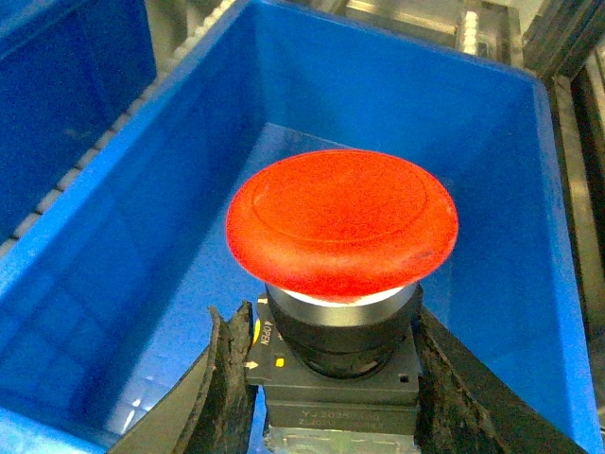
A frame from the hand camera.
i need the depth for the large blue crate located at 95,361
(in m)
0.296m.
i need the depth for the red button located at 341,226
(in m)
0.063m.
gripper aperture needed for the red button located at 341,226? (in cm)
4.1cm.
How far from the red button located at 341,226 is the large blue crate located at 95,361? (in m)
0.306m.
